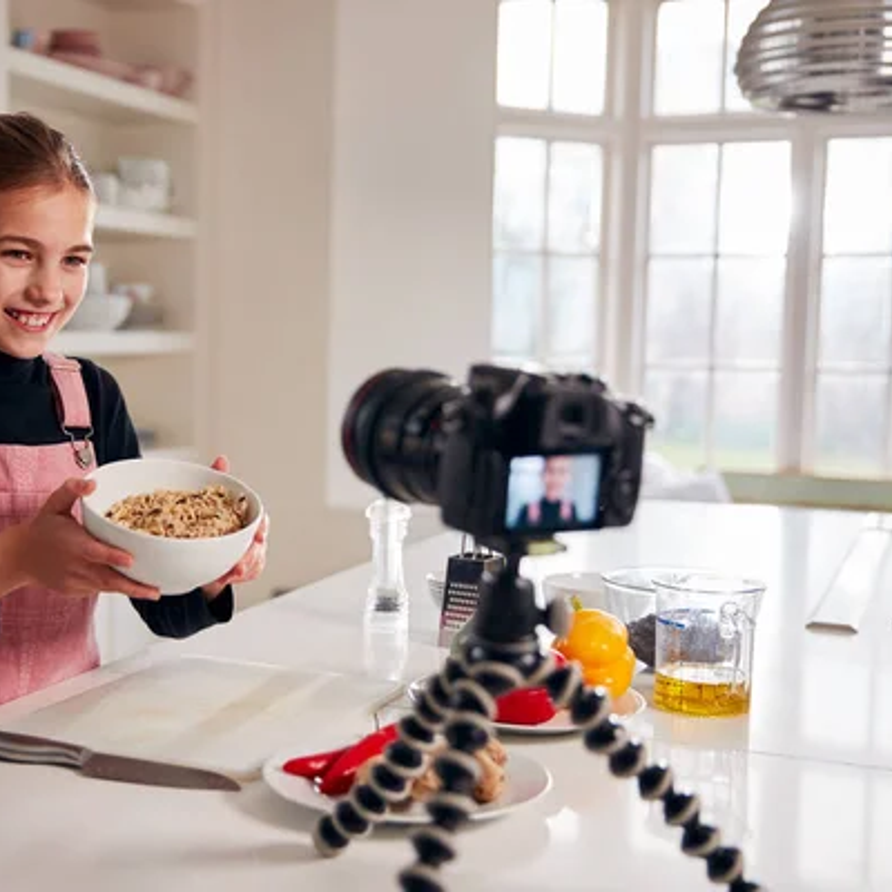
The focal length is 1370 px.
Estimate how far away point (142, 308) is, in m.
4.652
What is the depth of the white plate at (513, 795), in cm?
102.0
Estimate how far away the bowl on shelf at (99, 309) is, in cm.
419.9
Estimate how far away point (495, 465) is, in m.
0.797
